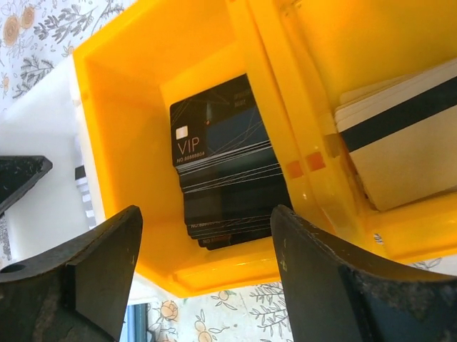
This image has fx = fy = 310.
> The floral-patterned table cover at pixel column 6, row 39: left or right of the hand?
Left.
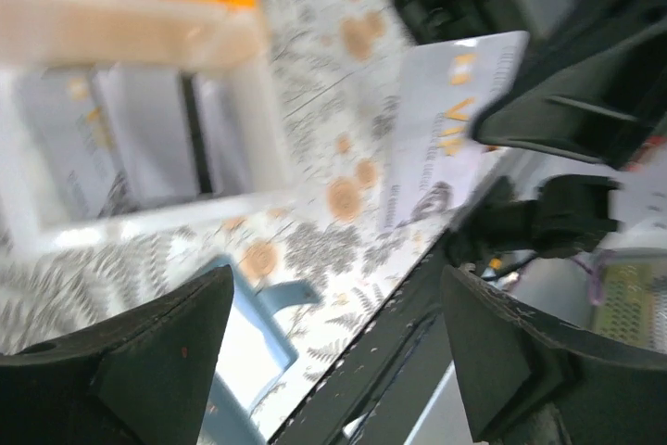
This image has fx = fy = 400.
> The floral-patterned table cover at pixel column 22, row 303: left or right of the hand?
Left.
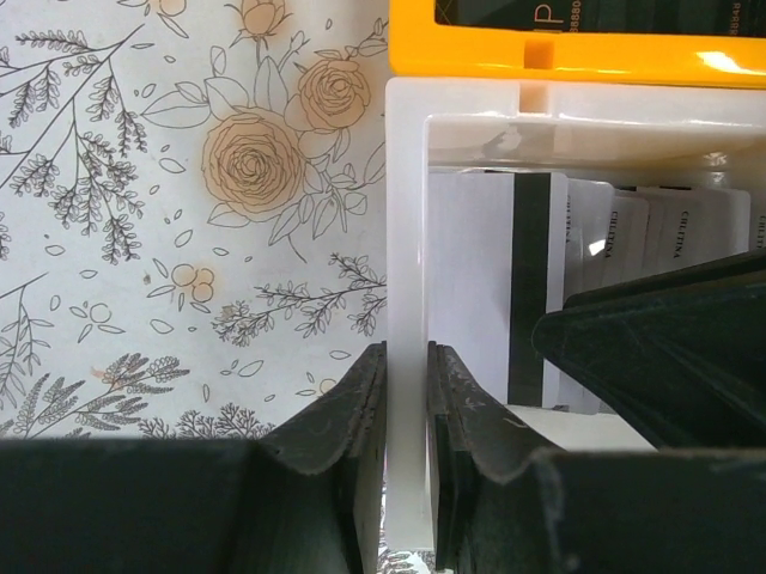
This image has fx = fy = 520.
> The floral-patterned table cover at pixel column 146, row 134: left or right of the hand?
Left.
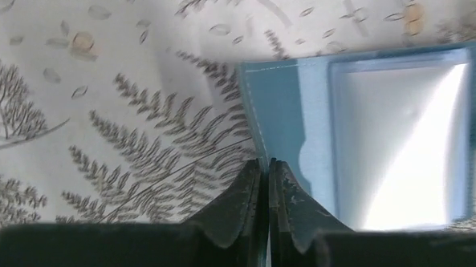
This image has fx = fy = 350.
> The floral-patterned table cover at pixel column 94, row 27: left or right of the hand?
Left.
